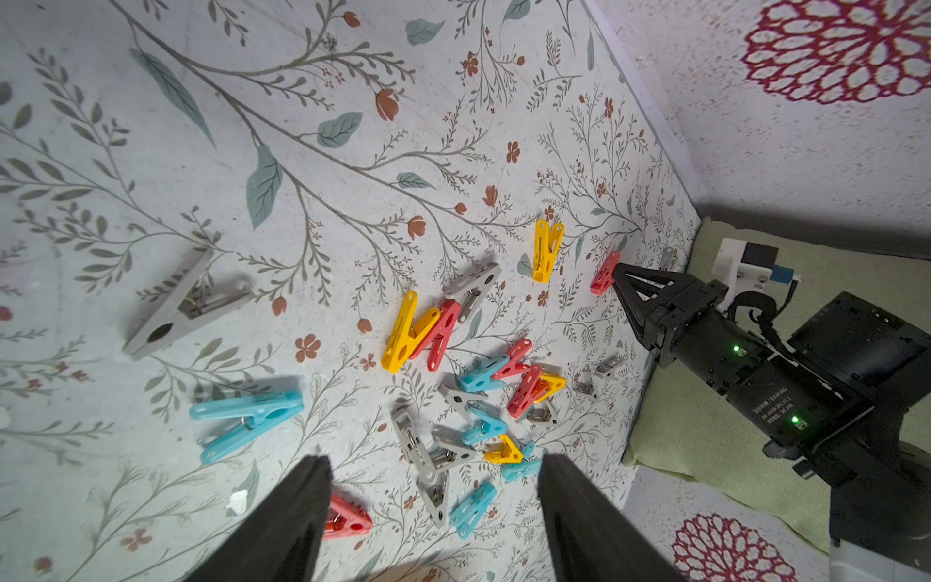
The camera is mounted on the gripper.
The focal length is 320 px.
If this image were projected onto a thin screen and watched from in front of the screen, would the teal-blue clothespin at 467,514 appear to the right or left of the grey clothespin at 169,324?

right

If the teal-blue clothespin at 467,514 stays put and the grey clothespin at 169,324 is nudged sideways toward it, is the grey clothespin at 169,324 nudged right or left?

right

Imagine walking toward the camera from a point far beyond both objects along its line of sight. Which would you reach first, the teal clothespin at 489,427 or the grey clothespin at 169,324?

the teal clothespin

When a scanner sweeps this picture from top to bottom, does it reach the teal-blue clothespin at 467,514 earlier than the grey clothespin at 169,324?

no

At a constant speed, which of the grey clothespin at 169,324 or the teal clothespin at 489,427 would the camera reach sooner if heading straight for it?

the grey clothespin

